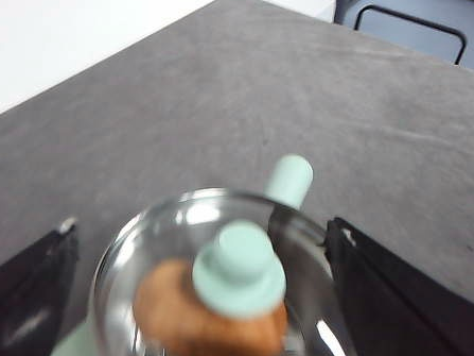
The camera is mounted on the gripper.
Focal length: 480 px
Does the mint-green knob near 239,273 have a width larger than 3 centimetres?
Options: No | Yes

Yes

